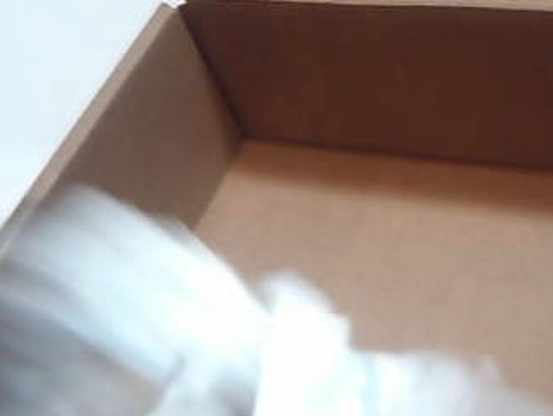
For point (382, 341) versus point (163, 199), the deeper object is point (163, 199).
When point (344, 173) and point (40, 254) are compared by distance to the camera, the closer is point (40, 254).
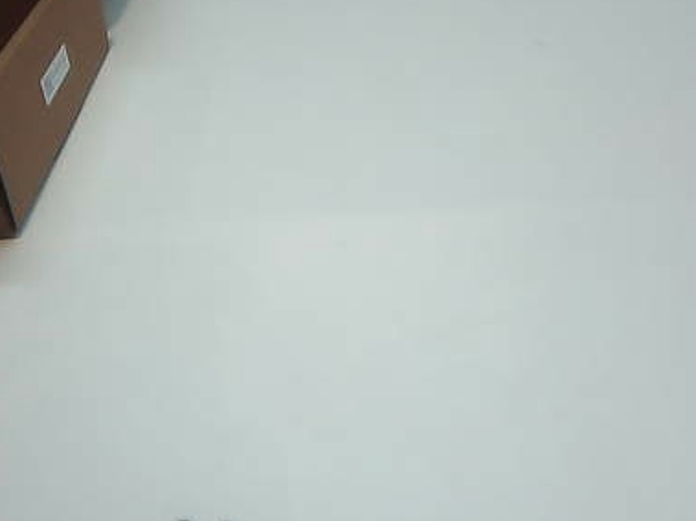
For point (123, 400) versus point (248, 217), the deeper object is point (248, 217).
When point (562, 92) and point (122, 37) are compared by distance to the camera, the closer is point (562, 92).
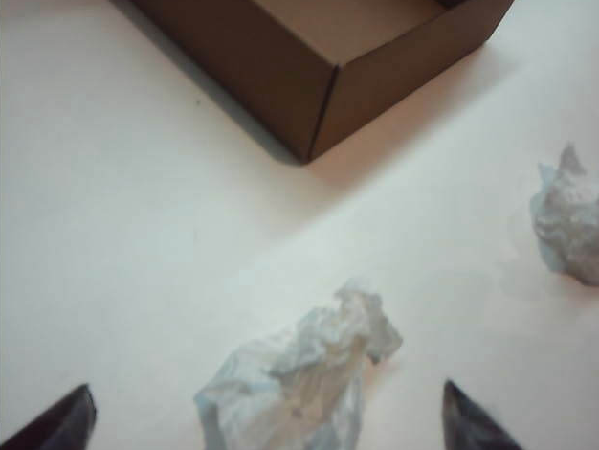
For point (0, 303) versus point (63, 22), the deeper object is point (63, 22).
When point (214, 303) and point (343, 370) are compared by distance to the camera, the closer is point (343, 370).
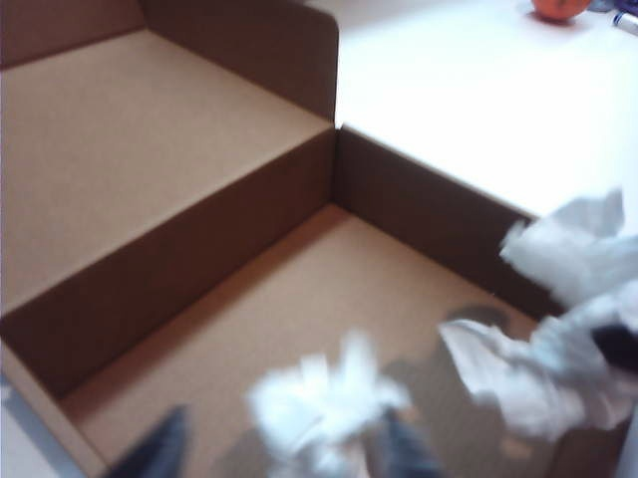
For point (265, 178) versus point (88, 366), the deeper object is point (265, 178).
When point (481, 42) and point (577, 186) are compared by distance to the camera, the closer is point (577, 186).
